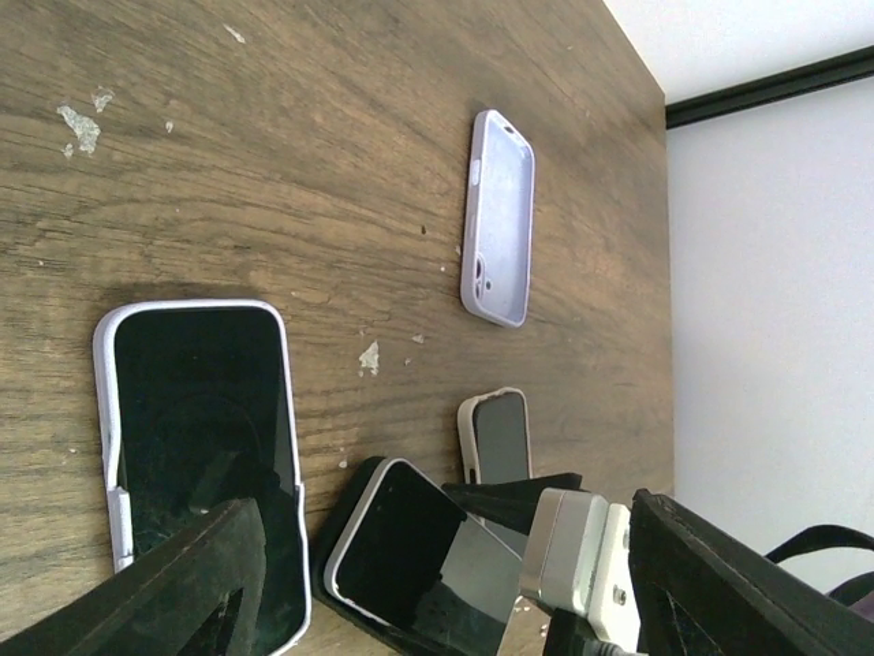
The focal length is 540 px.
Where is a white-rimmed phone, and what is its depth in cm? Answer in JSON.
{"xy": [193, 372], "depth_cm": 20.4}
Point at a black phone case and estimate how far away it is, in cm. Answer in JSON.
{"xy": [335, 520], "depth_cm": 26.1}
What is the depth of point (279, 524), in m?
0.230
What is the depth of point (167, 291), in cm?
20.8
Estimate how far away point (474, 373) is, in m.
0.374
